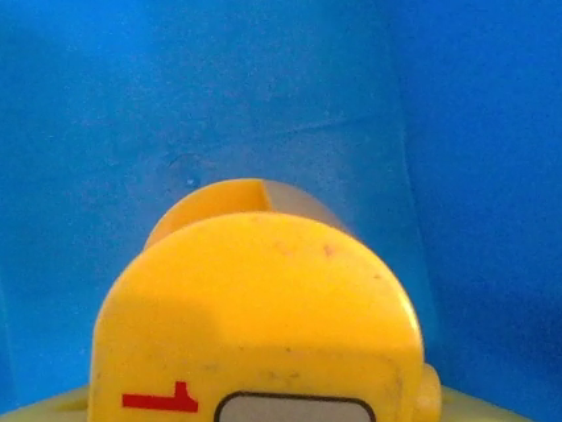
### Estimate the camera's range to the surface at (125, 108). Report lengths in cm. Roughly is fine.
Approx. 15 centimeters

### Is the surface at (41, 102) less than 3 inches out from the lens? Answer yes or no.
No

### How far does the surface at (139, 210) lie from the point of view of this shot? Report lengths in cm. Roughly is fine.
Approx. 15 centimeters

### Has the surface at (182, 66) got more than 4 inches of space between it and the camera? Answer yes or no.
Yes

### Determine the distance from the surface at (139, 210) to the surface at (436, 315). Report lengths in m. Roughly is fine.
Approx. 0.09 meters

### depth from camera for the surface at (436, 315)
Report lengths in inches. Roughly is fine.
Approx. 6 inches

